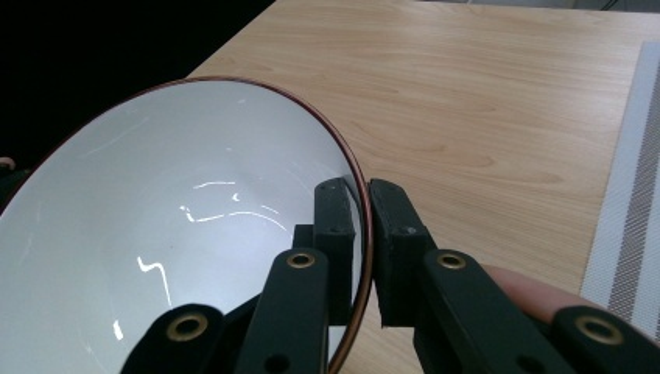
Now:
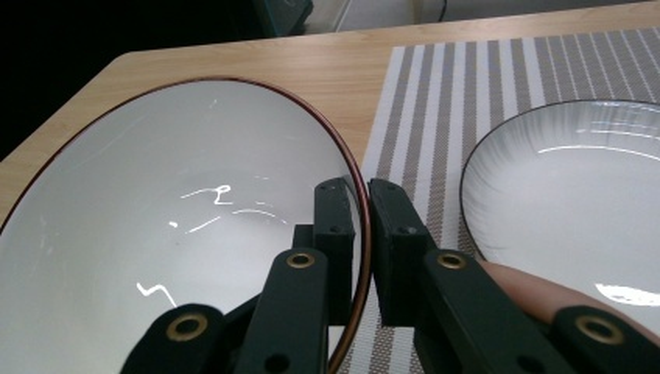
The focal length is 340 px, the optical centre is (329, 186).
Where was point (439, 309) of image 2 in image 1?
on the gripper
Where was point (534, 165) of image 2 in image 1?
out of view
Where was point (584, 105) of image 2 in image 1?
out of view
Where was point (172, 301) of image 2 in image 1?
hidden
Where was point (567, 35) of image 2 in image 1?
out of view
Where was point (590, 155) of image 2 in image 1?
out of view
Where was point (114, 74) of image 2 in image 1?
[280, 14]
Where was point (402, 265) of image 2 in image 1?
on the gripper
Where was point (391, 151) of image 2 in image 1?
[649, 180]
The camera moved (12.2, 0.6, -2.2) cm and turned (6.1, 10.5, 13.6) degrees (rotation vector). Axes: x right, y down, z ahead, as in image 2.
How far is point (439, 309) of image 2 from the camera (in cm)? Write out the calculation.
Match in image 1: it moves with the camera, so can't triangulate
Estimated depth ≈ 6.2 cm
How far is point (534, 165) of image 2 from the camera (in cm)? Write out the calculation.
Match in image 1: out of view, so can't triangulate
Estimated depth ≈ 24.9 cm
